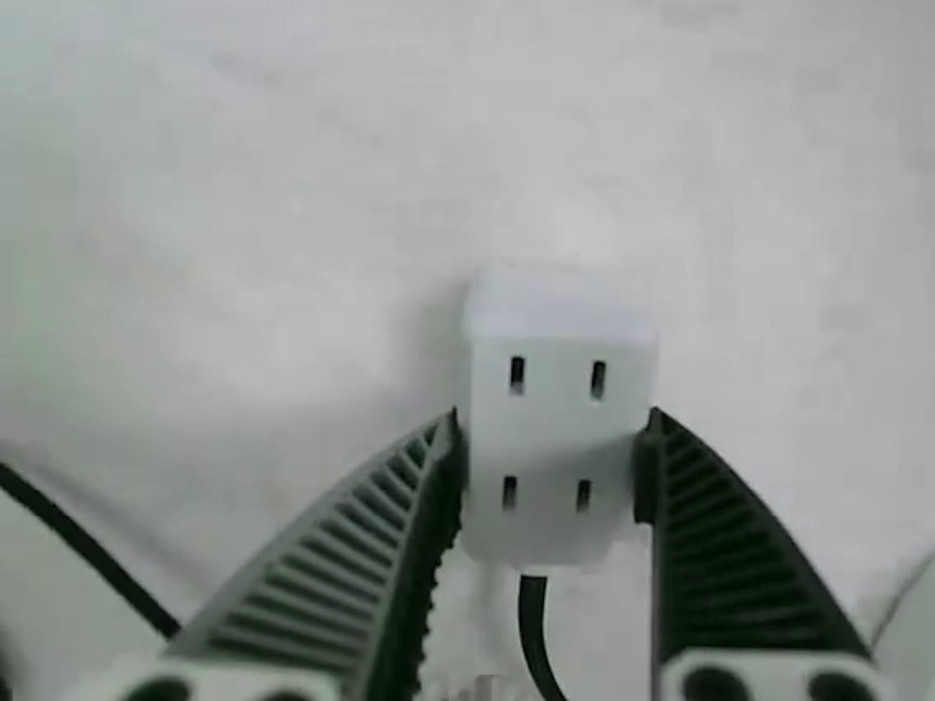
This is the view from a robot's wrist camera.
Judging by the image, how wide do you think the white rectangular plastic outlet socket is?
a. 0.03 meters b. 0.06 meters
a
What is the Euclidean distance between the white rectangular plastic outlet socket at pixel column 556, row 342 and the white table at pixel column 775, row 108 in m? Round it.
0.05 meters
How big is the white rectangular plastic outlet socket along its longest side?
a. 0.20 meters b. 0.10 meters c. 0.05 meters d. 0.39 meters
c
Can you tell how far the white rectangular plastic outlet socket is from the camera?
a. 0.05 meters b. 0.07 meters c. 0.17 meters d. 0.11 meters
d
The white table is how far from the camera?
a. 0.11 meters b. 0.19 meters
a
